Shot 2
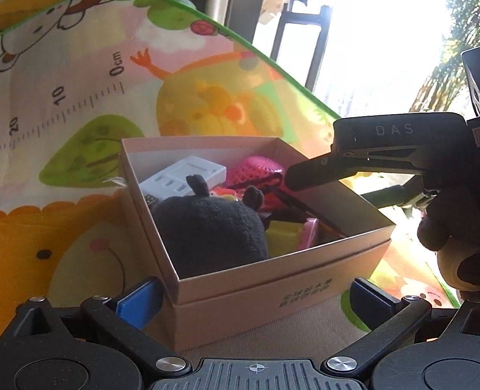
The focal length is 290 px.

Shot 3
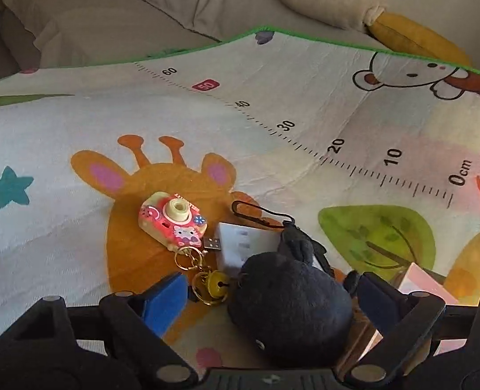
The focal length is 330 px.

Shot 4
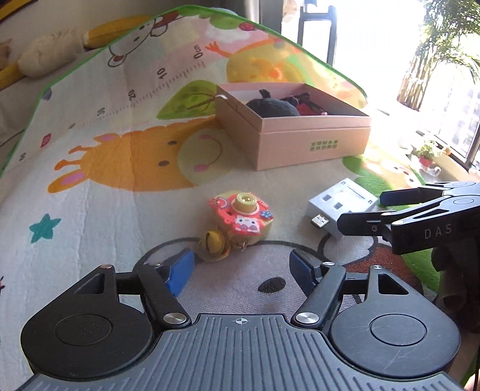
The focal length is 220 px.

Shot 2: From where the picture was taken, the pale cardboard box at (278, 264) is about seventeen centimetres away.
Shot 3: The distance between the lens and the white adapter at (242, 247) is twenty-seven centimetres.
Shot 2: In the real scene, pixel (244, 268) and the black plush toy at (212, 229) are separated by four centimetres, point to point.
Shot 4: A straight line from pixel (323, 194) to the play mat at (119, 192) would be twenty-three centimetres long.
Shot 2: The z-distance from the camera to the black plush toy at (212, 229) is nineteen centimetres.
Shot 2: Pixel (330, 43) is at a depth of two hundred forty-three centimetres.
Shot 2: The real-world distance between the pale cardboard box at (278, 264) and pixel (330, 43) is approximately two hundred eighty-five centimetres.
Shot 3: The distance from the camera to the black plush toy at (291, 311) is nineteen centimetres.
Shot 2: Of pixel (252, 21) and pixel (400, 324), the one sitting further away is pixel (252, 21).
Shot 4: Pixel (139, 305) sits thirteen centimetres from the camera.
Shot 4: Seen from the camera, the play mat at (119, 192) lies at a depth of twenty-four centimetres.
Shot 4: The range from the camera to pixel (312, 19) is two hundred twenty-one centimetres.
